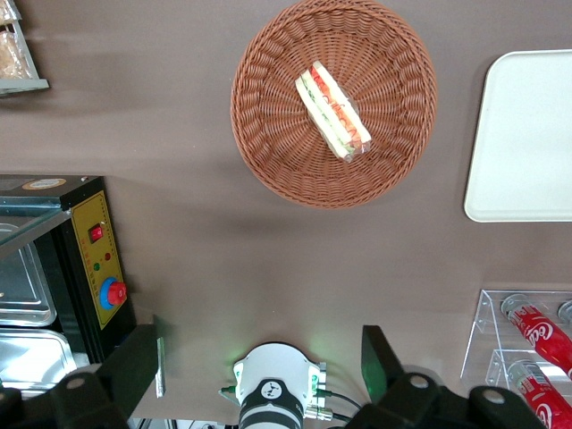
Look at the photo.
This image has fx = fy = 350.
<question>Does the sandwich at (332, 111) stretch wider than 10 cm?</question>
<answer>No.</answer>
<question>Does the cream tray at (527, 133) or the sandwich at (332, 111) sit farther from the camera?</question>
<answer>cream tray</answer>
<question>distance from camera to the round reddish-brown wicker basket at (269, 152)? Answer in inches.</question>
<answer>22.1</answer>
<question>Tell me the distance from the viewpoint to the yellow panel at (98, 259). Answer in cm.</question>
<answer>60.1</answer>
